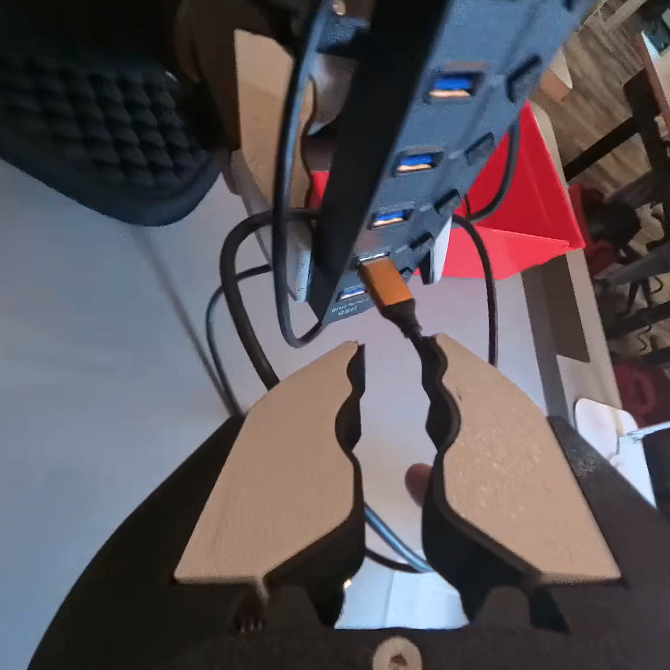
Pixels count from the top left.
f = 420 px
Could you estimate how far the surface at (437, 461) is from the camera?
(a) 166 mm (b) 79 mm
b
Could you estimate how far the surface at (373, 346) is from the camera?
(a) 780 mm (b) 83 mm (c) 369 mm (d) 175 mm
c
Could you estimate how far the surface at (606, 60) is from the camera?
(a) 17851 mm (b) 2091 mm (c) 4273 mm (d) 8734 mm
c
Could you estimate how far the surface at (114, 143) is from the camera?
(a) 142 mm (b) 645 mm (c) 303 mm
c
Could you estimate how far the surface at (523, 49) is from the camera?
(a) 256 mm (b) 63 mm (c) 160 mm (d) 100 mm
d
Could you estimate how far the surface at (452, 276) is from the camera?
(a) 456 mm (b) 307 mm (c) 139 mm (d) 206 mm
a
